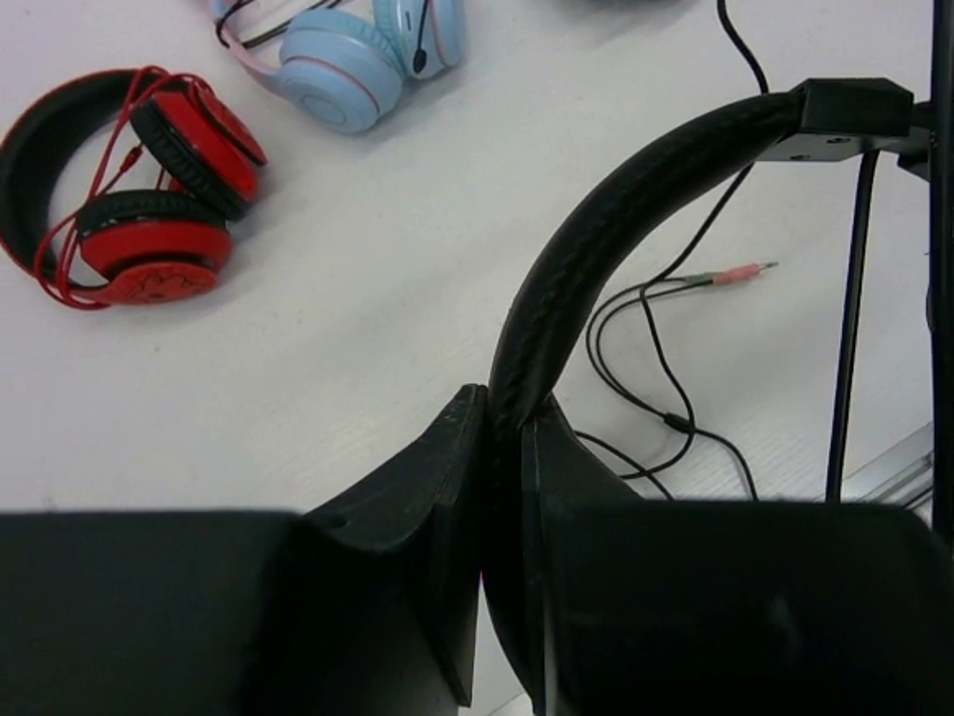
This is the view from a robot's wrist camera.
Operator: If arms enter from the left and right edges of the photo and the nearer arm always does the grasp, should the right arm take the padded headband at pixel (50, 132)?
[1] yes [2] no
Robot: 2
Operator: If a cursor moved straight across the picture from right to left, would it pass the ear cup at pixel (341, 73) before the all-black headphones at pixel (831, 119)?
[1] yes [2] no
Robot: 2
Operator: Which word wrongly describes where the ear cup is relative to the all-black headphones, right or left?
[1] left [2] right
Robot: 2
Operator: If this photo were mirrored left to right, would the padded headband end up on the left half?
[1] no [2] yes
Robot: 1
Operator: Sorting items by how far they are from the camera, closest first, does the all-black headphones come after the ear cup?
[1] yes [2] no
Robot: 2
